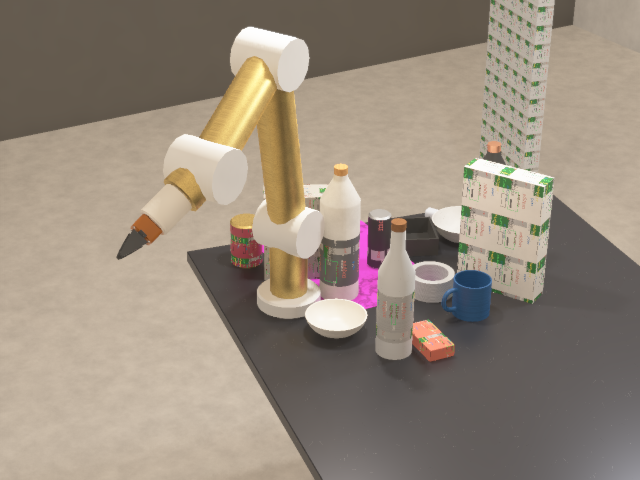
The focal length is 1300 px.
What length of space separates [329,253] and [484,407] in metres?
0.52

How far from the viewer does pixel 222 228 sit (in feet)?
16.98

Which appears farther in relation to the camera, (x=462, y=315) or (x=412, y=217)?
(x=412, y=217)

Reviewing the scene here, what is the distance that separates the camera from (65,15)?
5830mm

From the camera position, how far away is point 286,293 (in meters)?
2.83

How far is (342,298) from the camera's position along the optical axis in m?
2.89

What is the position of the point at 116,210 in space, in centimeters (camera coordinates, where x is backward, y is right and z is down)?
(-530.8, -82.8, -12.0)

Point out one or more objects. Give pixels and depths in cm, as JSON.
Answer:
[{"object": "bottle", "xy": [340, 238], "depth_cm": 282.1}]

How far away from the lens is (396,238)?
2588 mm

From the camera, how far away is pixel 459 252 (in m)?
2.95

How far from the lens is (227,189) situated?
239.3cm

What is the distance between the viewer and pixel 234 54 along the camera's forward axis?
2.55 metres

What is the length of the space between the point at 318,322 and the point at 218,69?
12.225 ft

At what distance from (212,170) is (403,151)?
11.707 ft

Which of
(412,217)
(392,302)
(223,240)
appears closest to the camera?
(392,302)

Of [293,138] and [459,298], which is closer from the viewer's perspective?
[293,138]

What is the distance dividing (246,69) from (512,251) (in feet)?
2.50

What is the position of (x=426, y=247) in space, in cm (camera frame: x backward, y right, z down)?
(-308.2, 25.2, 1.8)
